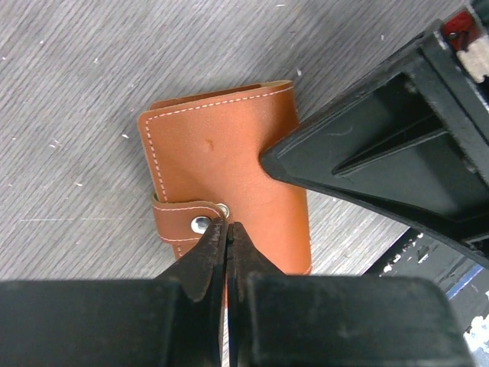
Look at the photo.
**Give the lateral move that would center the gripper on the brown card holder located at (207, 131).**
left 0.007 metres

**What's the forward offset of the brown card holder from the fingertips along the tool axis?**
around 0.027 metres

